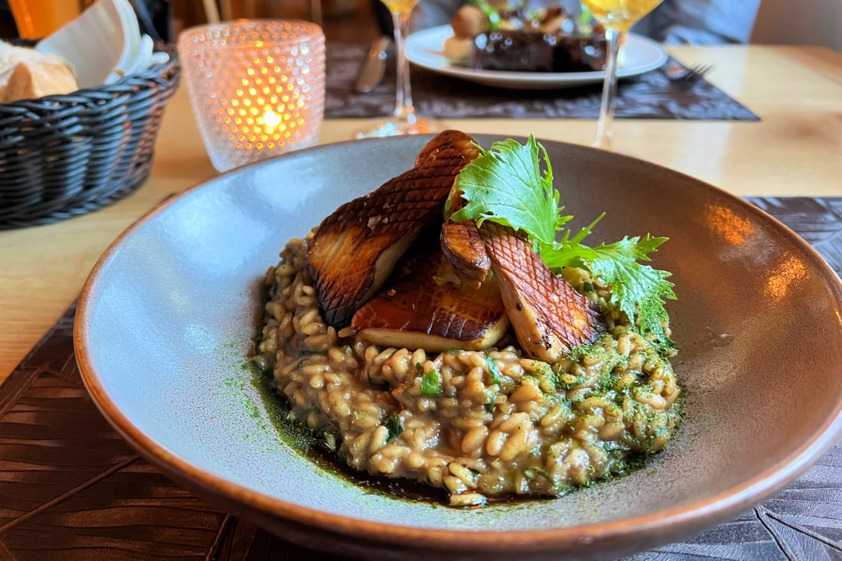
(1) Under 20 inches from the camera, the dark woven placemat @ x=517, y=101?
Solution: No.
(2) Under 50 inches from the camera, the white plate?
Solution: Yes.
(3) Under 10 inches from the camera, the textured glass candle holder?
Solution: No.
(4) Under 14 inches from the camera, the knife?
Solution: No.
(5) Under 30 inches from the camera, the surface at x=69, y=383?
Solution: Yes.
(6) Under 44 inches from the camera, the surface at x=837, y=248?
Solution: Yes.
